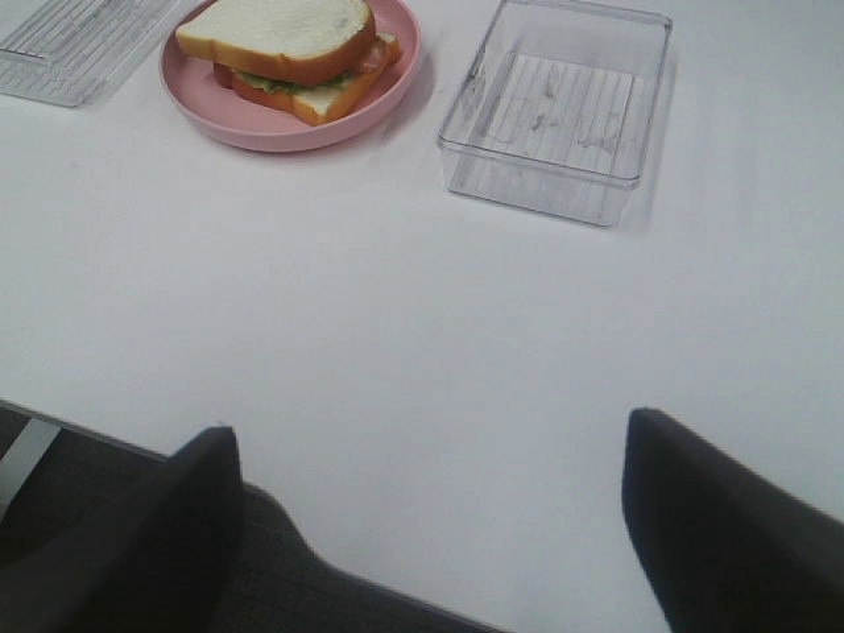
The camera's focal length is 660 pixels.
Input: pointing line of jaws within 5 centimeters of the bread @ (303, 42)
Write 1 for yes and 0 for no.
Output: 0
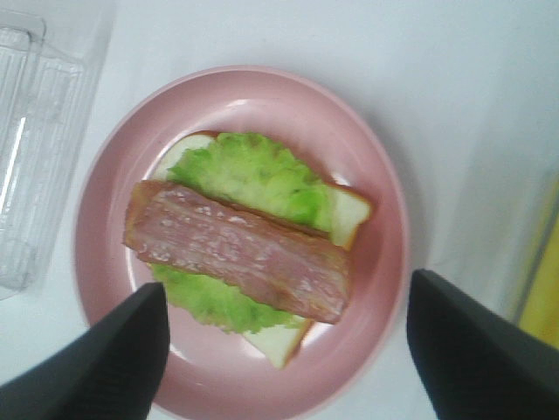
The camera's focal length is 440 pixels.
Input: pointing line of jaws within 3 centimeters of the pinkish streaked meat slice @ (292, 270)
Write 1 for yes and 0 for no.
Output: 0
